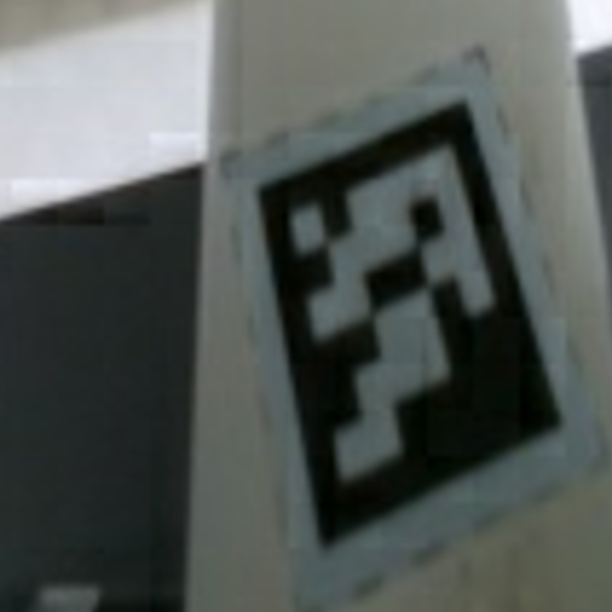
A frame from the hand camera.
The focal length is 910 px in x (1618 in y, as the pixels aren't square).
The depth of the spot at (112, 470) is 24.9 centimetres.
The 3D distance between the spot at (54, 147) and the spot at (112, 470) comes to 9.7 centimetres.
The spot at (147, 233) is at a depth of 21.6 centimetres.
